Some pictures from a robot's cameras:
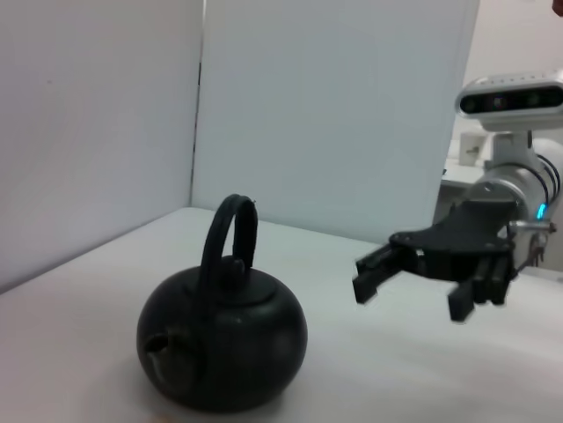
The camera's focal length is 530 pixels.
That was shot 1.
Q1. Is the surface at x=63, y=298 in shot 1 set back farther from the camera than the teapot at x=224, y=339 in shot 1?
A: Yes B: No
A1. A

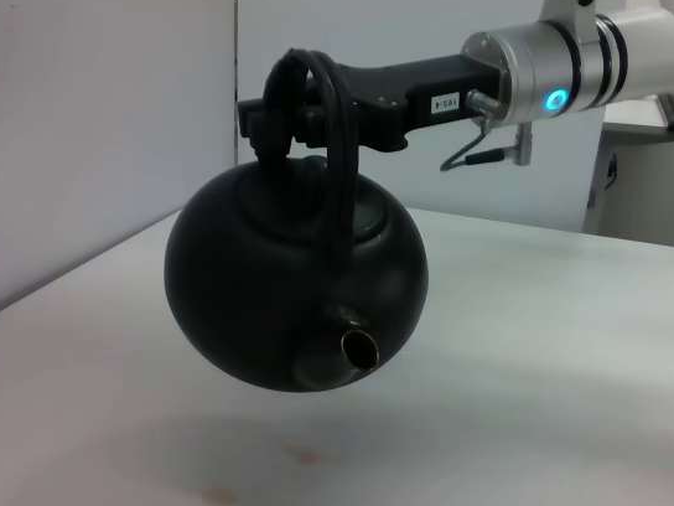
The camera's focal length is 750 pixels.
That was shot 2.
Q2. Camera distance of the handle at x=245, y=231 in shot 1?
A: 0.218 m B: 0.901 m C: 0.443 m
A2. C

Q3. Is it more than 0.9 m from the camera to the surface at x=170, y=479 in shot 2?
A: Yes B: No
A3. B

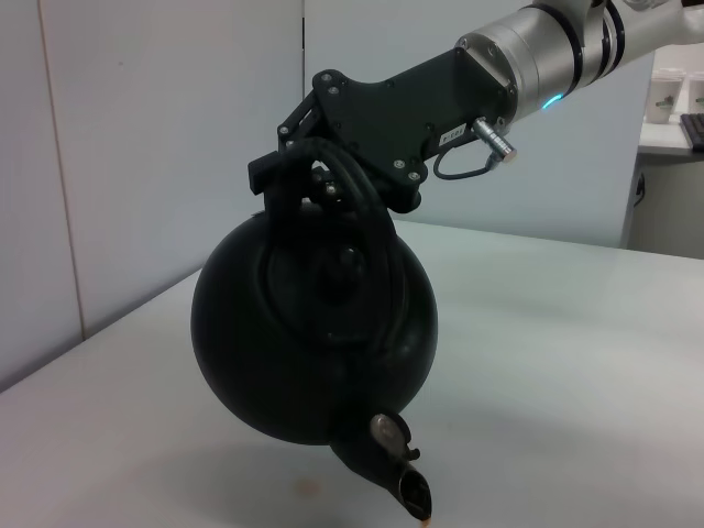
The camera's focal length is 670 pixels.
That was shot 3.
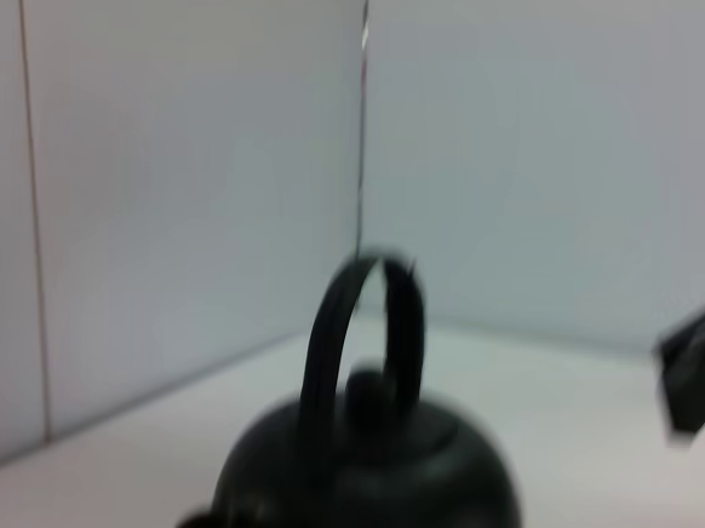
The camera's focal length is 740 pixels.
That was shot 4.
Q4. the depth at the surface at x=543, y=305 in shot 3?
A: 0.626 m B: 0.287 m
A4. A

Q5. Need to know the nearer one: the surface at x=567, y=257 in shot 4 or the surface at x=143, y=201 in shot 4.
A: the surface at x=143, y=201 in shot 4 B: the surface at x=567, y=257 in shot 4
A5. A

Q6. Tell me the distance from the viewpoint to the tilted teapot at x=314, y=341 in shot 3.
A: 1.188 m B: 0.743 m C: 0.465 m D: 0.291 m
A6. D

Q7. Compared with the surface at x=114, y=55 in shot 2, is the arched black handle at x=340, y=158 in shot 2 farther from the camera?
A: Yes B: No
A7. B

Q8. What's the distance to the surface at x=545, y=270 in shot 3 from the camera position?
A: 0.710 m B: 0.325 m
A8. A

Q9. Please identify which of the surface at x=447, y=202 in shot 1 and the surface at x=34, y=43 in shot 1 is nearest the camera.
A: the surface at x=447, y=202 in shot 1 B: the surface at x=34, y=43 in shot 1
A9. B

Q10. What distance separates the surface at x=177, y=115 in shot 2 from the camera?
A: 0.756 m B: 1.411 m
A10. A

